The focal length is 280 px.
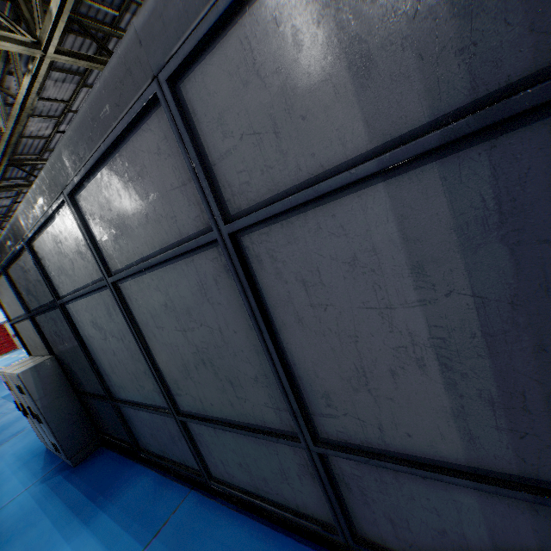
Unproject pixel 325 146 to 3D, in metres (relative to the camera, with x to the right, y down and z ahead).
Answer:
(0.26, -0.66, 1.42)

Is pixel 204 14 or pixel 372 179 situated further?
pixel 204 14

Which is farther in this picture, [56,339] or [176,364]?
[56,339]

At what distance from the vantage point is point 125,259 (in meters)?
2.89

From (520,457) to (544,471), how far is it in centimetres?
11

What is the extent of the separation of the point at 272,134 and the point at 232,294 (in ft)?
3.87

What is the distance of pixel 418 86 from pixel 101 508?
626cm

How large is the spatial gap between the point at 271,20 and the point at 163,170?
4.03ft

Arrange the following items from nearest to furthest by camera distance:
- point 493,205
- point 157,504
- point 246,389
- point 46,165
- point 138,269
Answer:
point 493,205
point 246,389
point 138,269
point 46,165
point 157,504

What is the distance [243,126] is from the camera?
5.35 feet

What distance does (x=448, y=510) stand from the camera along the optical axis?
1805 mm

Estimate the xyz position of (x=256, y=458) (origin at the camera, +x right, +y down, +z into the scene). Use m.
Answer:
(-0.20, 1.91, 2.88)

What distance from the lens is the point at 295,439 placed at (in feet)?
7.75

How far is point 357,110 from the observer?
4.23 ft

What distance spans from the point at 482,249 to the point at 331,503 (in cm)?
241

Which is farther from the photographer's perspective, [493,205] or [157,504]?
[157,504]

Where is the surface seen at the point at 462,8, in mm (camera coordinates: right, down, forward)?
(680, -970, 1000)

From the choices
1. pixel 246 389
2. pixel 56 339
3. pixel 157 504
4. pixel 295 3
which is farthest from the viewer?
pixel 56 339

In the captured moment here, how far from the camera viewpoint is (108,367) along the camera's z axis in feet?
14.1

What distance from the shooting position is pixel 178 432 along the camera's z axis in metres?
3.73

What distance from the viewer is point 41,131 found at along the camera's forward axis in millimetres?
9984

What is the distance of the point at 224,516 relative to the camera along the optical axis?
11.0 feet

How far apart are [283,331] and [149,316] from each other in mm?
1764
